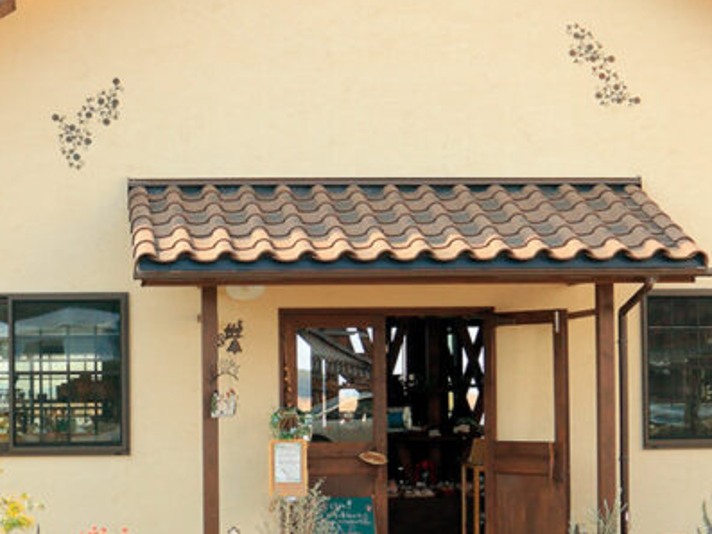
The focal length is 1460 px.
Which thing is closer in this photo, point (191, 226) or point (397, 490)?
point (191, 226)

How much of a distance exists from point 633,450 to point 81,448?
15.5 feet

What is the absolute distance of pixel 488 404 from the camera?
42.9 ft

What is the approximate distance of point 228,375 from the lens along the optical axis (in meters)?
12.3

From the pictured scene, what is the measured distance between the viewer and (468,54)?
41.8 ft

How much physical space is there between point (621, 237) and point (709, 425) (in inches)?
96.2

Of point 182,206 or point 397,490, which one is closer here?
point 182,206

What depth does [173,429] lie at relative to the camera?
1205cm

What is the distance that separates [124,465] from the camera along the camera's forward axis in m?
12.0

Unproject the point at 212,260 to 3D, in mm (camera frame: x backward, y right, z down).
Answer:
(-10582, -1048, -46)

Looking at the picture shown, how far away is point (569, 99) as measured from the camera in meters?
12.9

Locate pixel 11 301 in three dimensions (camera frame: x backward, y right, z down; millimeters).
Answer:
(-11868, -2852, 291)

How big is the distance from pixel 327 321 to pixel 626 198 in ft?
8.89

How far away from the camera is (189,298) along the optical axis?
12199mm

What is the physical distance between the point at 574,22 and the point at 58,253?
489 centimetres

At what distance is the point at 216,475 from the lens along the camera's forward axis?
35.8ft

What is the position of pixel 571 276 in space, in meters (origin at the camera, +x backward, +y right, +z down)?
(-11.22, 1.60, 0.07)

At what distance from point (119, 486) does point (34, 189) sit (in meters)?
2.57

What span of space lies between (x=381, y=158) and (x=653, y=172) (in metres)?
2.38

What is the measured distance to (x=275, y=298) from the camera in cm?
1236
